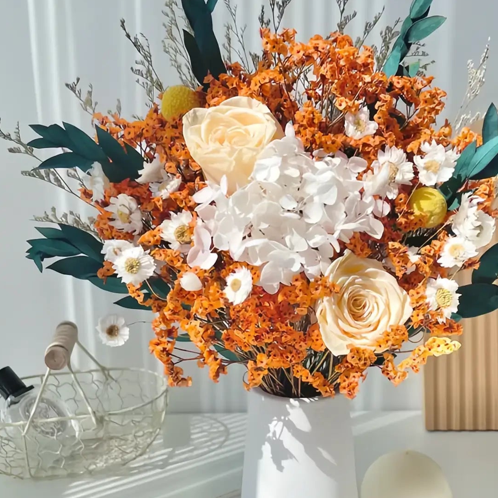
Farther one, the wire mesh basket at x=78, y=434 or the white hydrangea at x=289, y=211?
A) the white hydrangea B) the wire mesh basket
B
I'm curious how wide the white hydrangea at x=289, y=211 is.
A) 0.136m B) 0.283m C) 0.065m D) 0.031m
A
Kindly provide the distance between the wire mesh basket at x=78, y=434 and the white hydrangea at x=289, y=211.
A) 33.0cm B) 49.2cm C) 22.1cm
B
